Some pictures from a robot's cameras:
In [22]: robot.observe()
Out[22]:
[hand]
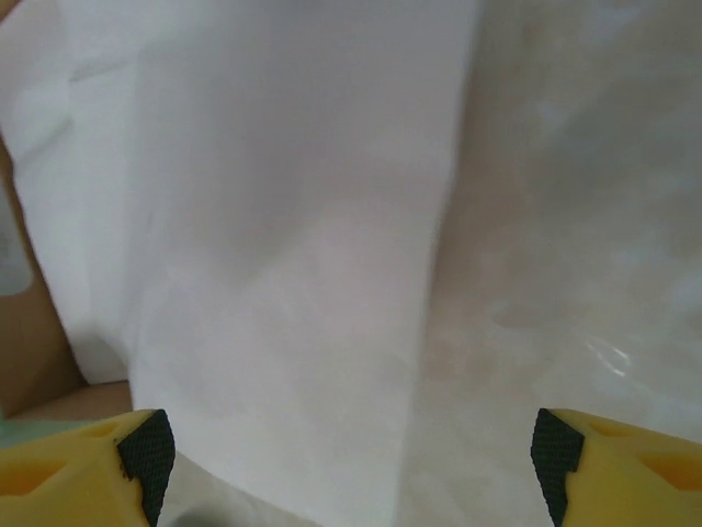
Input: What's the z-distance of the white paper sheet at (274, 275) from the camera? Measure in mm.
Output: About 175 millimeters from the camera.
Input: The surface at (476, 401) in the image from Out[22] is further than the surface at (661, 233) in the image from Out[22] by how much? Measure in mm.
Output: 35 millimeters more distance.
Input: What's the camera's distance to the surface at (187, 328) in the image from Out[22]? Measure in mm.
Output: 200 millimeters, roughly.
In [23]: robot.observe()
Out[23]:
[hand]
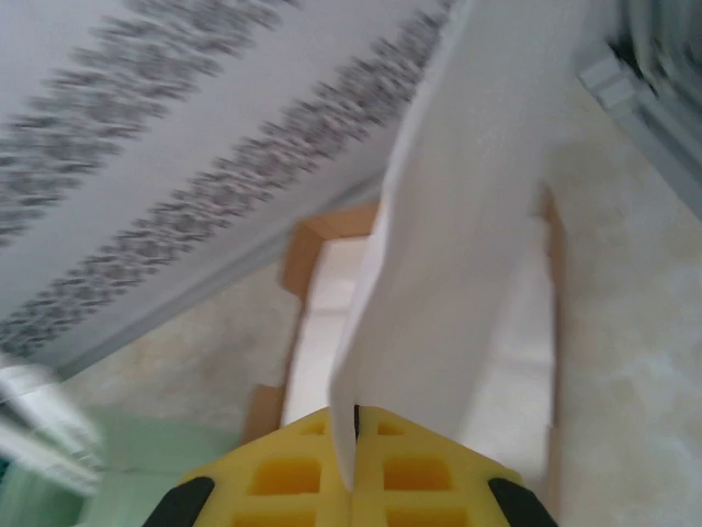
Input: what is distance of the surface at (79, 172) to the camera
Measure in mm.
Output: Maybe 389 millimeters.
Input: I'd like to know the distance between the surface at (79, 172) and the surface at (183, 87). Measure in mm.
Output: Around 135 millimeters, point to point.
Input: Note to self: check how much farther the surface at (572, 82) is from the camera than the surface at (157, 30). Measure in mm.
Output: About 55 millimeters.
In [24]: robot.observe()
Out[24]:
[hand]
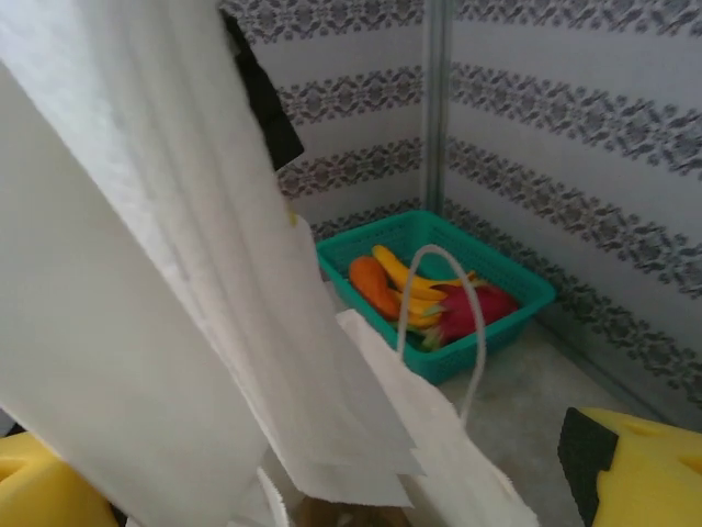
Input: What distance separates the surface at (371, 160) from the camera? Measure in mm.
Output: 854 millimeters from the camera.
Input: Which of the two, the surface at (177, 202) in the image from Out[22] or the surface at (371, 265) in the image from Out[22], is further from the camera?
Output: The more distant is the surface at (177, 202) in the image from Out[22].
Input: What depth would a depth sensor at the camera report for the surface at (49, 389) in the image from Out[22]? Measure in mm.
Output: 234 millimeters from the camera.
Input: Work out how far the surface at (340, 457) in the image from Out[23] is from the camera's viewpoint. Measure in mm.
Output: About 69 millimeters from the camera.
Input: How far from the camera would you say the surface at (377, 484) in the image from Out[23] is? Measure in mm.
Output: Maybe 62 millimeters.
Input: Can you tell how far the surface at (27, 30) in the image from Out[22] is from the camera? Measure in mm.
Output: I'd say 216 millimeters.
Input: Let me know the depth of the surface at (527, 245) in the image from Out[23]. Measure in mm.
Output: Approximately 300 millimeters.
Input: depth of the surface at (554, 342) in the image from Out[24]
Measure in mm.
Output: Estimated at 715 millimeters.
